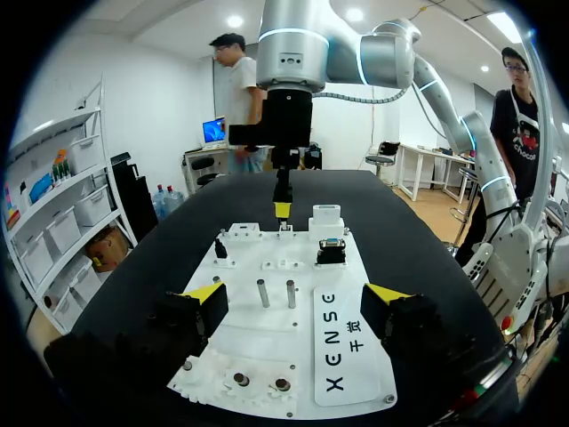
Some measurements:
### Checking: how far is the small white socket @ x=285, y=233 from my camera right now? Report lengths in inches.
12.7 in or so.

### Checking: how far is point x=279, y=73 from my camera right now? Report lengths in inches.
6.8 in or so.

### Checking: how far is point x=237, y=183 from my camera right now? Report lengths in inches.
26.8 in or so.

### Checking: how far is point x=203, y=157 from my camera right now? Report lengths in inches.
97.9 in or so.

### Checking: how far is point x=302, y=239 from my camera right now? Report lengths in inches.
12.6 in or so.

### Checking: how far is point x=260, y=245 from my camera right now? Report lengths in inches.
12.2 in or so.

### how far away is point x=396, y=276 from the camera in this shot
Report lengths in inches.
It's about 8.9 in away.

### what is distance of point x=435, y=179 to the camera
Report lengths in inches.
Looks like 105.3 in.

